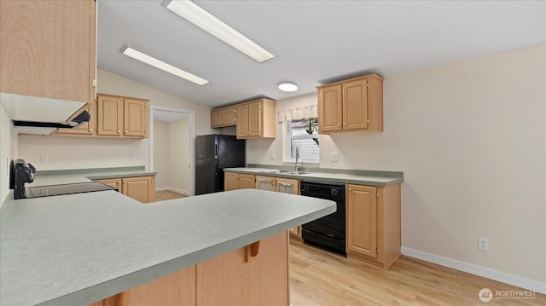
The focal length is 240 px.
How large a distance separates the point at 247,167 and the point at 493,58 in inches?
157

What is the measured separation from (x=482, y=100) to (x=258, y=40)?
2378 mm

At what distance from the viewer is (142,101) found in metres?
4.12

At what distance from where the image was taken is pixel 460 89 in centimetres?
258

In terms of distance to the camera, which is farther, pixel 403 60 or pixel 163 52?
pixel 163 52

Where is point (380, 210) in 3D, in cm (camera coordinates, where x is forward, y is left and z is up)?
(263, -116, -62)

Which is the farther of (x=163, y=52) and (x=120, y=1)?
(x=163, y=52)

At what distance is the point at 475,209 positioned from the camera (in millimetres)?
2484

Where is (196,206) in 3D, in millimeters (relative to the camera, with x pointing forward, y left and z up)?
(1281, 403, -283)

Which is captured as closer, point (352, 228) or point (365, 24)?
point (365, 24)

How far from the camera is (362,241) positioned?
2730 mm

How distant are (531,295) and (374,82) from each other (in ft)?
8.13

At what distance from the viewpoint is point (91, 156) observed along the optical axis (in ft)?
13.0

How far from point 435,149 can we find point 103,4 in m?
3.79

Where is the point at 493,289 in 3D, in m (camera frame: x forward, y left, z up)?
(2.20, -2.00, -1.24)

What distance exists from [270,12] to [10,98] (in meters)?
1.90

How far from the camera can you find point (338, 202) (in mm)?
2914

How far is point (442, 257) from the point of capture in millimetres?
2660

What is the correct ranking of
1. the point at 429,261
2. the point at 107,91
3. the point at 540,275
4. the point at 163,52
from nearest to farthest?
1. the point at 540,275
2. the point at 429,261
3. the point at 163,52
4. the point at 107,91

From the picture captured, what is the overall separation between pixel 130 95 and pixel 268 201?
4092mm

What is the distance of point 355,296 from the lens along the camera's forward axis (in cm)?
210

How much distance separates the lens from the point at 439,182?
2.70 metres

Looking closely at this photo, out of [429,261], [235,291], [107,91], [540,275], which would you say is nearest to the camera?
[235,291]
